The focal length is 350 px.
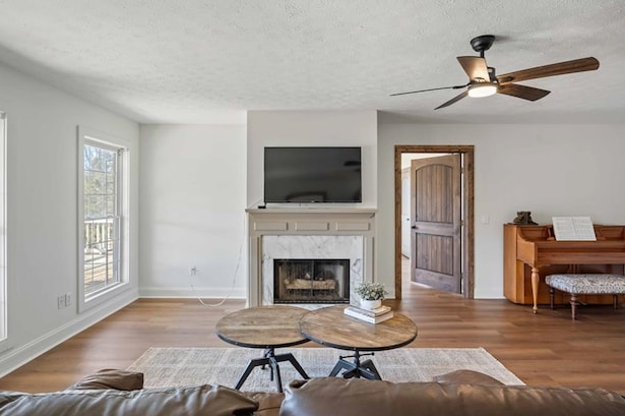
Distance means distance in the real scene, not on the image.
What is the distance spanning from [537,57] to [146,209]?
4617 mm

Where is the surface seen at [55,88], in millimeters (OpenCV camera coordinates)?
(-2370, -1096, 3219)

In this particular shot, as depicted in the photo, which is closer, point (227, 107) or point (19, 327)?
point (19, 327)

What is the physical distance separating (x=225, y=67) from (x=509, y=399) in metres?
2.73

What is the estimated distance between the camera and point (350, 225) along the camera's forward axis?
400 centimetres

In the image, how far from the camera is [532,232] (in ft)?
14.7

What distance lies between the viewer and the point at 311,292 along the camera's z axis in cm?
417

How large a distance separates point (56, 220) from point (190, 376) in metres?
1.96

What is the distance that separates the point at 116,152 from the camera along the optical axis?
14.5 feet

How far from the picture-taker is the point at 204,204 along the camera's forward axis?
4794 mm

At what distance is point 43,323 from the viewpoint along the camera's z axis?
10.0 feet

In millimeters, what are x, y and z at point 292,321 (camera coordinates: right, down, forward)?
(-144, 804, 2476)

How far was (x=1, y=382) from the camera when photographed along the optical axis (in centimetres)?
252

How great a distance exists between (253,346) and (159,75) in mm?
2304

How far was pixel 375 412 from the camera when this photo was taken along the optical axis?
2.54 ft

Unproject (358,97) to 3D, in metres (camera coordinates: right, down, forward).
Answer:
(0.45, -1.10, 3.49)

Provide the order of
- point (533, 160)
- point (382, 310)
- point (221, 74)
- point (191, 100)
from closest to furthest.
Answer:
1. point (382, 310)
2. point (221, 74)
3. point (191, 100)
4. point (533, 160)

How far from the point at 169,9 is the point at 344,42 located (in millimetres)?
1063

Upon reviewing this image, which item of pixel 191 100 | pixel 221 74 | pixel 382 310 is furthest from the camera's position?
pixel 191 100

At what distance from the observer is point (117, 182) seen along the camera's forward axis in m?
4.46

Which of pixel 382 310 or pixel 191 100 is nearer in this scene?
pixel 382 310

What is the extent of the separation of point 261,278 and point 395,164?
2.34m
